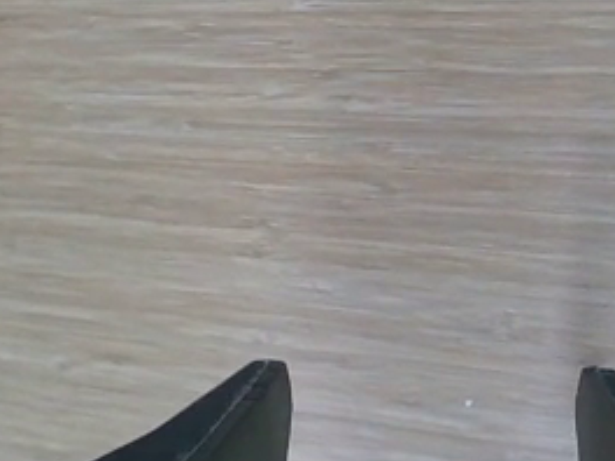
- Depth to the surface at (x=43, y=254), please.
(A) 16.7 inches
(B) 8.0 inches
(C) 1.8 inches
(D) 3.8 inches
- A
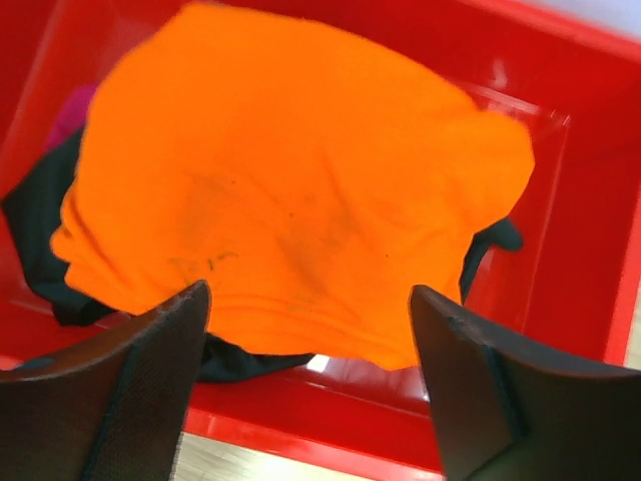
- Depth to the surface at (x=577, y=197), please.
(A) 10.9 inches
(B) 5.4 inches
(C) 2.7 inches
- A
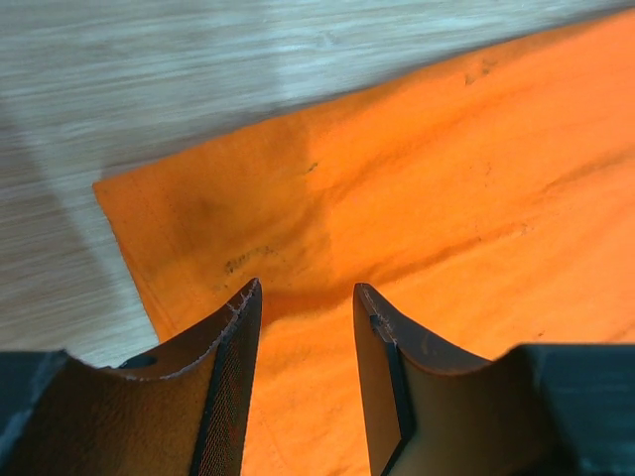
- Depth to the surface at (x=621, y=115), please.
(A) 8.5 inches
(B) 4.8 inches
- A
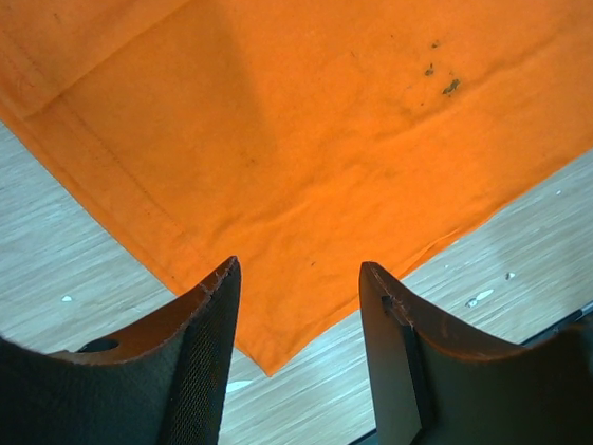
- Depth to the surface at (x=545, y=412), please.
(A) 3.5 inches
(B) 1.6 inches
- B
